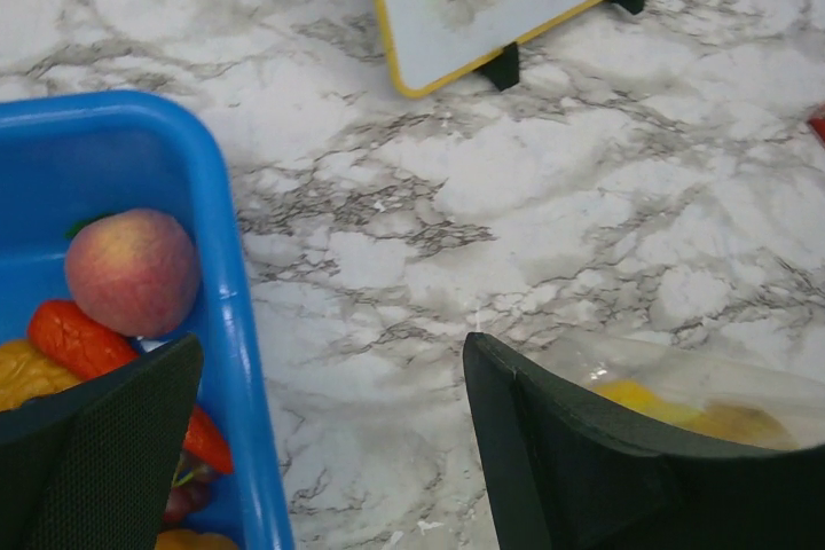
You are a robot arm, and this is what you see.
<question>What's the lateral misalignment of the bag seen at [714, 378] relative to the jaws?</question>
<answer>Right: 29.1 centimetres</answer>
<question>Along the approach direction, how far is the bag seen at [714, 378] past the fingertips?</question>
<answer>10.6 centimetres</answer>
